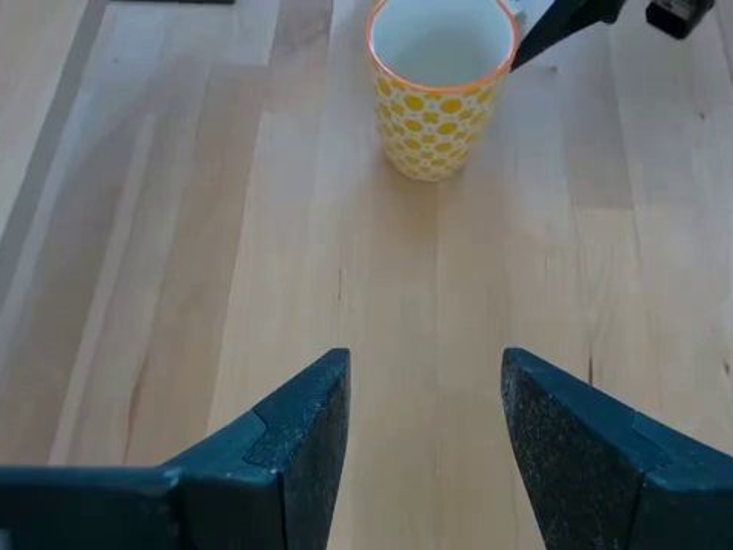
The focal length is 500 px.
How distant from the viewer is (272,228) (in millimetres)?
356

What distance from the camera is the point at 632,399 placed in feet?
0.995

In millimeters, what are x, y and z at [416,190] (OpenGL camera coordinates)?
(37, 62, -363)

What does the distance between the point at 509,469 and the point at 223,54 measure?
38.6cm

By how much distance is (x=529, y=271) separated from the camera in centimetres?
33.7

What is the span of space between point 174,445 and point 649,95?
43.2 centimetres

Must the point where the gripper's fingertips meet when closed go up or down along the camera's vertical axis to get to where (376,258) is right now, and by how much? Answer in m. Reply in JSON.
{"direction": "up", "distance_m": 0.031}

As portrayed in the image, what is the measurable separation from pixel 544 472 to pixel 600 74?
0.405 m

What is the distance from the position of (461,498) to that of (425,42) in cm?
28.3

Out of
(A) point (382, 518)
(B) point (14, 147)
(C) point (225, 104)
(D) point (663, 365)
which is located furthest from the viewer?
(C) point (225, 104)

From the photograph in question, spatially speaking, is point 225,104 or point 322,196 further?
point 225,104

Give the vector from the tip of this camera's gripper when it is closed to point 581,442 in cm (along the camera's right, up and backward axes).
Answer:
(1.8, -0.4, 3.8)

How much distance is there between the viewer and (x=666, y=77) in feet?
1.295

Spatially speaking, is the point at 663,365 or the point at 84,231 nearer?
the point at 663,365

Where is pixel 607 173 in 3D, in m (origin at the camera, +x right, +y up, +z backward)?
(0.179, 0.076, -0.363)

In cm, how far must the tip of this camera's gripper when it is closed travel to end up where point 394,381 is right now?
20.9

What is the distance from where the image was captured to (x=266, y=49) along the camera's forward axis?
1.370 feet

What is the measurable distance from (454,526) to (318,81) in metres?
0.338

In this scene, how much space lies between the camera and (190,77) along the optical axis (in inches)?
16.11

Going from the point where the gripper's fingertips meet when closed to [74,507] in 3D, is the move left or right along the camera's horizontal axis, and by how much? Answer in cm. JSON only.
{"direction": "left", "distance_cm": 3.4}

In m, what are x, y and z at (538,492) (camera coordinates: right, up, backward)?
(0.030, -0.038, -0.086)

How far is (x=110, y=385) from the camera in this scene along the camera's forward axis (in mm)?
318

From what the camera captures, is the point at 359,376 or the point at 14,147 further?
the point at 359,376

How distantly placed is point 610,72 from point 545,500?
0.411 metres

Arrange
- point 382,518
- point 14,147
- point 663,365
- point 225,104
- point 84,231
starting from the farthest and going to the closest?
point 225,104, point 84,231, point 663,365, point 382,518, point 14,147

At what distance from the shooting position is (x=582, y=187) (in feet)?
1.180

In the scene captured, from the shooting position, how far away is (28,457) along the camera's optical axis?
0.304m
